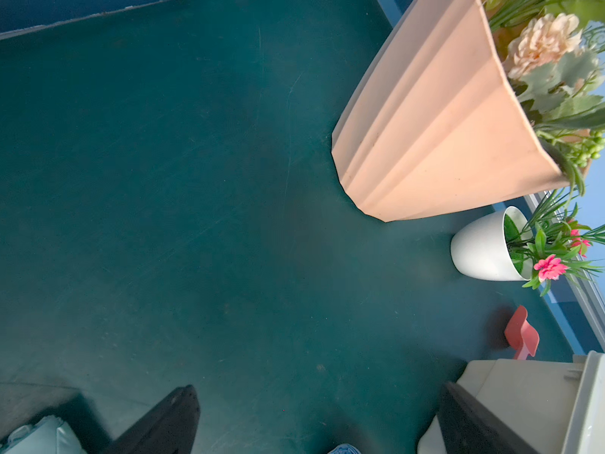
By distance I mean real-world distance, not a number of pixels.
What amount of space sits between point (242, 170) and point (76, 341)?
0.17 m

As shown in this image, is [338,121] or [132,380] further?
[338,121]

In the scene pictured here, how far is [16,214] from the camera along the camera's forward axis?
17.2cm

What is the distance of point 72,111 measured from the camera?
0.20 metres

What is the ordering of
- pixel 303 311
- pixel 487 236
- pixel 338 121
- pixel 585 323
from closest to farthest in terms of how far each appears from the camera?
pixel 303 311 → pixel 338 121 → pixel 487 236 → pixel 585 323

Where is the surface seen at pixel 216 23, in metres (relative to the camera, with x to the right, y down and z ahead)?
(-0.084, -0.187, 0.267)

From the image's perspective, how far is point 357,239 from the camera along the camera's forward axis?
295 millimetres

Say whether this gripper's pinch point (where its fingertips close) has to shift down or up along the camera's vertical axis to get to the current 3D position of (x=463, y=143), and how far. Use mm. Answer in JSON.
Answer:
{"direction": "up", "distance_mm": 109}

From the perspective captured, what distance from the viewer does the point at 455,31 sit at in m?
0.15

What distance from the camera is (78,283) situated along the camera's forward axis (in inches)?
6.98

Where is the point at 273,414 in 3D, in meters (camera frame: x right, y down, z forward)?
(-0.024, 0.151, 0.213)

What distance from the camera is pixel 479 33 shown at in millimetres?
144

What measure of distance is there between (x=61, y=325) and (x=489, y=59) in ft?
0.98

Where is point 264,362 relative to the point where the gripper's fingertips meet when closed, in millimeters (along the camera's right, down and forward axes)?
(-38, 55, 127)

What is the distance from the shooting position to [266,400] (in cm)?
21.3

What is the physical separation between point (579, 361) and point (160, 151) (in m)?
0.46

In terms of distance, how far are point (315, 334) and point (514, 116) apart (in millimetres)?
220

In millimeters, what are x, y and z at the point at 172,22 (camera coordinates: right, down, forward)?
(-116, -172, 247)

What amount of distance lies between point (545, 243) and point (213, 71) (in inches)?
15.64

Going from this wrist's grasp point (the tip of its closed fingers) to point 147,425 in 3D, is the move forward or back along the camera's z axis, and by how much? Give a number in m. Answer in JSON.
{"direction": "back", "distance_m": 0.026}

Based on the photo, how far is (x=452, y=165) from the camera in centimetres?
18.8

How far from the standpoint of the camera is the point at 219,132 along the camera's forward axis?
24.5cm

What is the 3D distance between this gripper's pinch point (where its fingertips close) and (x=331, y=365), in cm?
17.3

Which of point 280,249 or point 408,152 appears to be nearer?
point 408,152

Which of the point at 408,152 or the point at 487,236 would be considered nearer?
the point at 408,152

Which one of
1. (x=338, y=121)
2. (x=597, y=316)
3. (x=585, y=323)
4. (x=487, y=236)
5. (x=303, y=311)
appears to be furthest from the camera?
(x=585, y=323)

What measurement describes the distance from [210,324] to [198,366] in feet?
0.10
